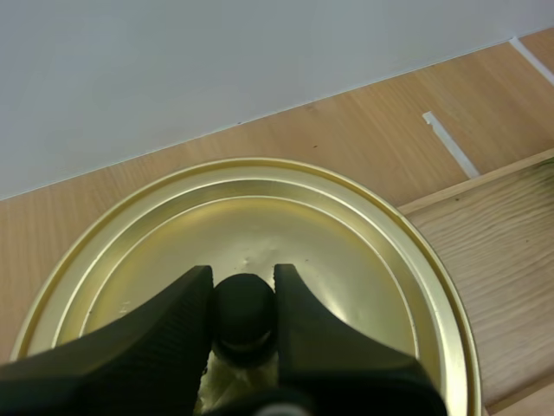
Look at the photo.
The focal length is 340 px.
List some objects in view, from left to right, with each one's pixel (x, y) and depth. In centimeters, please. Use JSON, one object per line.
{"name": "white tape strip", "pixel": [467, 165], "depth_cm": 32.8}
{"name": "white tape strip", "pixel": [515, 42], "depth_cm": 40.8}

